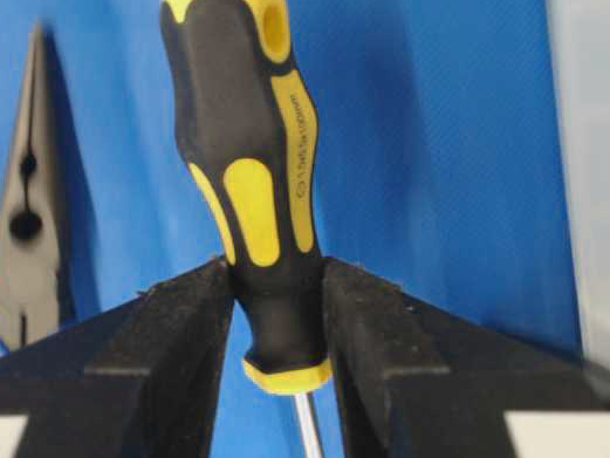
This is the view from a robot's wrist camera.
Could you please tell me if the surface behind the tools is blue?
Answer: Yes, the surface behind the tools is blue.
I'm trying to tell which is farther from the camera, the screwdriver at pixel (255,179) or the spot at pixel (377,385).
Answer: the screwdriver at pixel (255,179)
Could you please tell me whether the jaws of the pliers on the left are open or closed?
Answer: The jaws of the pliers are closed.
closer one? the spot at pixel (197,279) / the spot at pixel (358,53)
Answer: the spot at pixel (197,279)
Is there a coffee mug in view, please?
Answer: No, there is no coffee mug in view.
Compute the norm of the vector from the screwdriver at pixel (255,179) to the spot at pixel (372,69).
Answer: 6.7 centimetres
